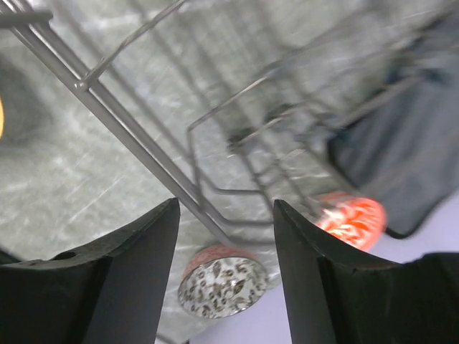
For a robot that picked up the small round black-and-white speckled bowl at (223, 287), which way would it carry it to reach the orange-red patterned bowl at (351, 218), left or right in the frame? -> right
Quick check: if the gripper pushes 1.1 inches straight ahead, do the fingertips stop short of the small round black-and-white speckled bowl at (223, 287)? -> yes
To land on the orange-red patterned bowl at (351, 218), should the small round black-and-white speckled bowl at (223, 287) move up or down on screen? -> up
